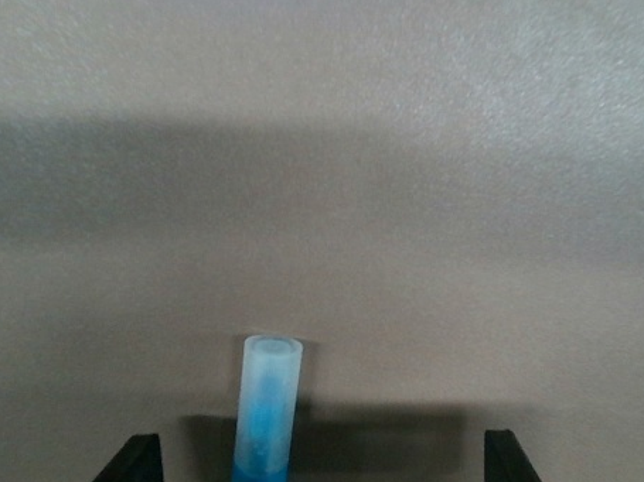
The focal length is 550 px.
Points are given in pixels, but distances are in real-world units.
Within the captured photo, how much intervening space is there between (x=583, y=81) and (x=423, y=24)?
0.139ft

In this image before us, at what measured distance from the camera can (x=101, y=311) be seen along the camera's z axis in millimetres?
149

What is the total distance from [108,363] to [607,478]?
145mm

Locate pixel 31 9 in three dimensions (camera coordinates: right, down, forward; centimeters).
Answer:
(-6.9, -5.6, 13.5)

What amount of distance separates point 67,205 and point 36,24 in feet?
0.144

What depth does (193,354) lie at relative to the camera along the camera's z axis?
0.494 ft

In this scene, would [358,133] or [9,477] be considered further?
[9,477]

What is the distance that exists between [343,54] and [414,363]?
0.272ft

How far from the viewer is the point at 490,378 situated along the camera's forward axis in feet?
0.485

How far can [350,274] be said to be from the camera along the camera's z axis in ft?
0.473

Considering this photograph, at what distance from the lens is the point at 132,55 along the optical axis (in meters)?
0.136

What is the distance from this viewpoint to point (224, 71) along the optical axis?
0.446 feet

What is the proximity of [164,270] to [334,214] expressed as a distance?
4.7 cm

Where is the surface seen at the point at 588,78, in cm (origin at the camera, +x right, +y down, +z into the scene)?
(6.6, -4.1, 13.1)

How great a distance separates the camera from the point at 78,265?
0.147m

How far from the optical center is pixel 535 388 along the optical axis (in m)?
0.148

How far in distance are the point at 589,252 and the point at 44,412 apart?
0.154 m

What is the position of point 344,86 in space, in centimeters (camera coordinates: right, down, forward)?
(0.6, -3.8, 13.5)

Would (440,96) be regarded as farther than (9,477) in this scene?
No

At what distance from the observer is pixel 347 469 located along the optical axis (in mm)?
155
